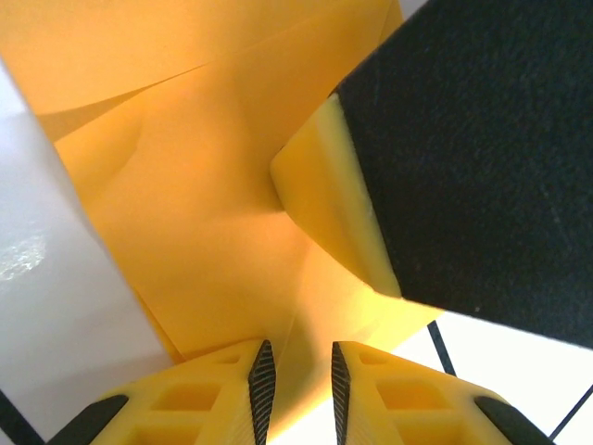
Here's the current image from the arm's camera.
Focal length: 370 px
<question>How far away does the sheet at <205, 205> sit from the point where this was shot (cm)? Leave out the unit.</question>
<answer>8.4</answer>
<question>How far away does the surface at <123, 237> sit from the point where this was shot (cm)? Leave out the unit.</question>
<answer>7.7</answer>
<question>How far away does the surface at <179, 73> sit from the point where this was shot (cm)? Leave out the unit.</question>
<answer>7.9</answer>
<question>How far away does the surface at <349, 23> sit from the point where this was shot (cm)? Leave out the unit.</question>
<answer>9.6</answer>
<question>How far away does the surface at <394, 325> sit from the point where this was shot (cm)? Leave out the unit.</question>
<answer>11.1</answer>
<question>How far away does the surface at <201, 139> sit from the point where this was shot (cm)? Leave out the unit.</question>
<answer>8.2</answer>
